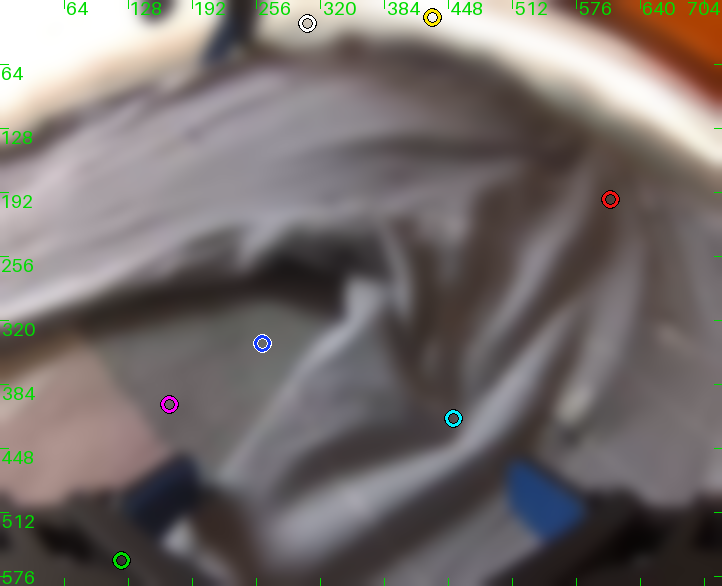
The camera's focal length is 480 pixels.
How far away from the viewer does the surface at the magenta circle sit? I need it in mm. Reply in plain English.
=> The camera is separated from the surface at the magenta circle by 160 millimetres.
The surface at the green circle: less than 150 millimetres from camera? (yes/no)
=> Yes
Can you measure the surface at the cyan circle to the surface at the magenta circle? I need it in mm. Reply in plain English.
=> The surface at the cyan circle and the surface at the magenta circle are 104 millimetres apart.
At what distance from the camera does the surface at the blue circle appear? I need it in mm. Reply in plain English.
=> Measured from the camera, the surface at the blue circle is 180 millimetres away.
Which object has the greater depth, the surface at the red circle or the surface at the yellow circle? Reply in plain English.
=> Looking at the surface at the red circle and the surface at the yellow circle, the one further back is the surface at the yellow circle.
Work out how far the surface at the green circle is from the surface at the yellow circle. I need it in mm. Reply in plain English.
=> The segment joining the surface at the green circle and the surface at the yellow circle has a length of 516 millimetres.
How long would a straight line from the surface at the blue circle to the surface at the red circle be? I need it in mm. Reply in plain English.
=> The distance from the surface at the blue circle to the surface at the red circle is 223 millimetres.
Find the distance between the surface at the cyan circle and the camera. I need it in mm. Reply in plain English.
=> Seen from the camera, the surface at the cyan circle lies at a depth of 168 millimetres.
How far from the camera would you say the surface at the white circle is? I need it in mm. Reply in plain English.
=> The surface at the white circle sits 384 millimetres from the camera.
